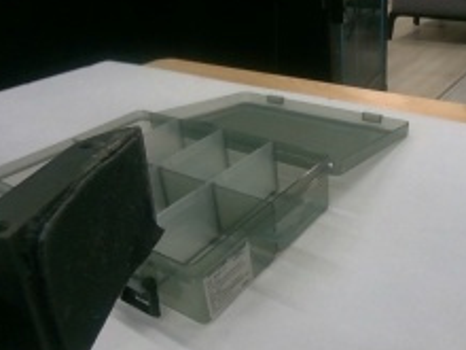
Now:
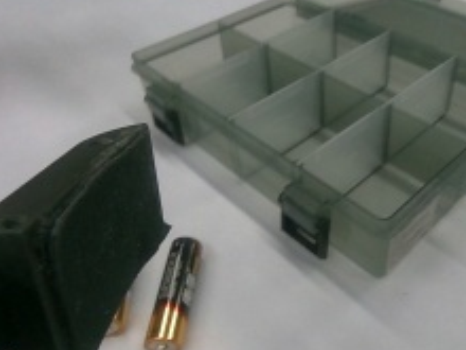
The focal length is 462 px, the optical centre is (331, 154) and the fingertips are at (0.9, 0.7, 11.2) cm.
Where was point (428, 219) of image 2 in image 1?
[246, 268]
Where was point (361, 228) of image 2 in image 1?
[183, 281]
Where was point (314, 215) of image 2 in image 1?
[140, 276]
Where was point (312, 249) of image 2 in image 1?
[146, 310]
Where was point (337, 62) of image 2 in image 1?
[174, 157]
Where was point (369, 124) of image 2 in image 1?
[194, 200]
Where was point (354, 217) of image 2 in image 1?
[174, 271]
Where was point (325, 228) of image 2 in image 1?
[151, 286]
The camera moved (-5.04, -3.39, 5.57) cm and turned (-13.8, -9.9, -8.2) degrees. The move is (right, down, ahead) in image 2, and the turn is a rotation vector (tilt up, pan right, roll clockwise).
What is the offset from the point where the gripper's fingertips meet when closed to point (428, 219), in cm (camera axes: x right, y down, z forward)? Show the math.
Same point in image 1: (246, 268)
Lens distortion: small
With the camera's turn undone = (246, 268) rotated by (13.8, 9.9, 8.2) degrees = (321, 147)
Shift in x = 321 − 428 = -107 px
Pixels from centre = 321 − 331 = -10 px
Depth = (focal length × move right − pixels from centre × move ahead) / shift = (462 × (-5.04) − (-10) × 5.57) / (-107) = (-2328.48 − (-55.7)) / (-107) = -2272.78 / (-107) = 21.2 cm
Right of the camera = (x − centre x) × depth / focal length = (428 − 331) × 21.2 / 462 = 4.5 cm
Down from the camera = (y − centre y) × depth / focal length = (219 − 154) × 21.2 / 462 = 3.0 cm
Offset = (right, down, depth) − fingertips = (4.5, 3.0, 21.2) − (0.9, 0.7, 11.2) = (3.6, 2.3, 10.0) cm
Is that point where the fingertips would close? no
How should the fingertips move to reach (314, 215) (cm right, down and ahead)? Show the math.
Same point in image 1: (140, 276)
Lens distortion: small
With the camera's turn undone = (140, 276) rotated by (13.8, 9.9, 8.2) degrees = (225, 138)
Shift in x = 225 − 314 = -89 px
Pixels from centre = 225 − 331 = -106 px
Depth = (focal length × move right − pixels from centre × move ahead) / shift = (462 × (-5.04) − (-106) × 5.57) / (-89) = (-2328.48 − (-590.42)) / (-89) = -1738.06 / (-89) = 19.5 cm
Right of the camera = (x − centre x) × depth / focal length = (314 − 331) × 19.5 / 462 = -0.7 cm
Down from the camera = (y − centre y) × depth / focal length = (215 − 154) × 19.5 / 462 = 2.6 cm
Offset = (right, down, depth) − fingertips = (-0.7, 2.6, 19.5) − (0.9, 0.7, 11.2) = (-1.6, 1.9, 8.3) cm
Is that point where the fingertips would close? no
